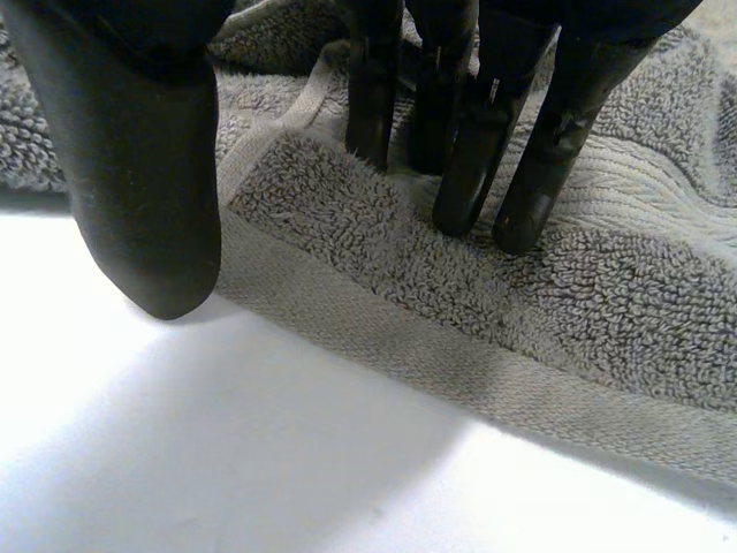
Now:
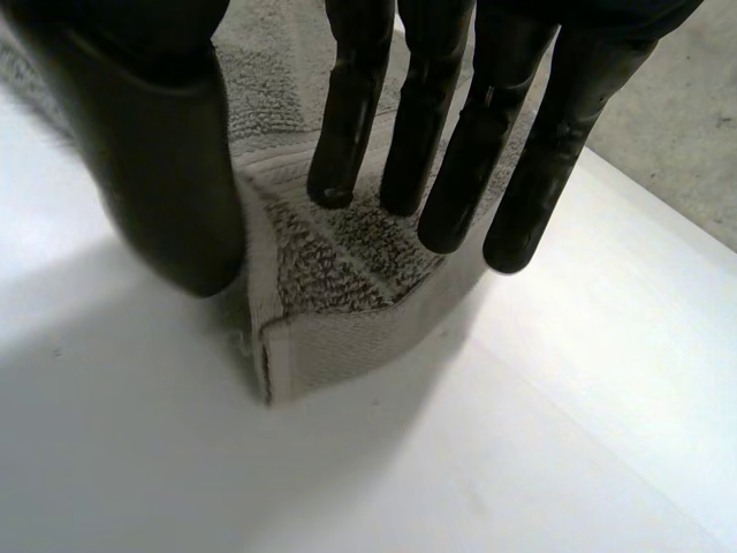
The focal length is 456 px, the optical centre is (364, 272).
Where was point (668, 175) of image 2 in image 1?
out of view
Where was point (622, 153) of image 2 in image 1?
out of view
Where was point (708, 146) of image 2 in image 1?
out of view
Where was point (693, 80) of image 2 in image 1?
out of view
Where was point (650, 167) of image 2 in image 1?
out of view
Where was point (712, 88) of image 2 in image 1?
out of view
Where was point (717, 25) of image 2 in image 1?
out of view
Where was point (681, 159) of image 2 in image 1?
out of view
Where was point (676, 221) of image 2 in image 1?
out of view
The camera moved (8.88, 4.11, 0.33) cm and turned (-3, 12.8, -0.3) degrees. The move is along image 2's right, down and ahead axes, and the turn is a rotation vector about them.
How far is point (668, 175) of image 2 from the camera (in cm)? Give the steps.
In image 1: out of view, so can't triangulate
Depth: about 56.9 cm
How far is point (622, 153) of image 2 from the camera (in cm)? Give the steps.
In image 1: out of view, so can't triangulate
Depth: about 58.5 cm
